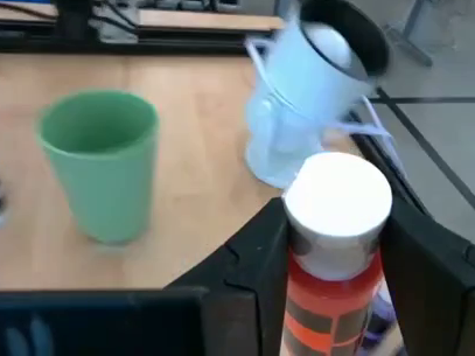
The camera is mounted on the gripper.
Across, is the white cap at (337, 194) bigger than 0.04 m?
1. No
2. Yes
1

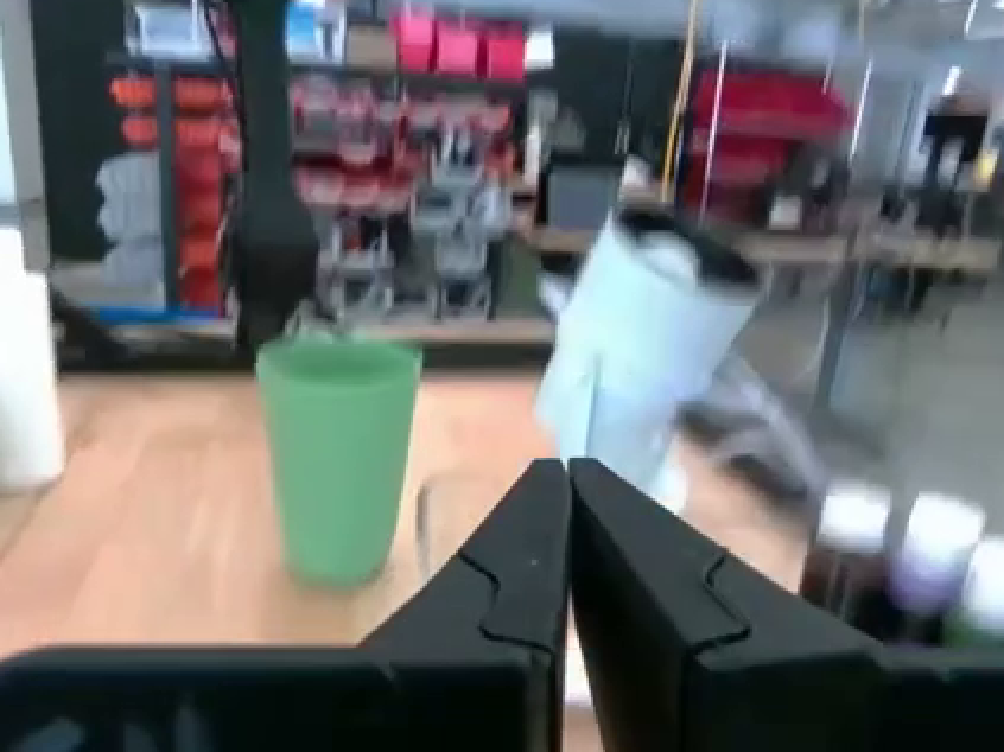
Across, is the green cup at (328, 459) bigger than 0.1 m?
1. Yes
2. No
2

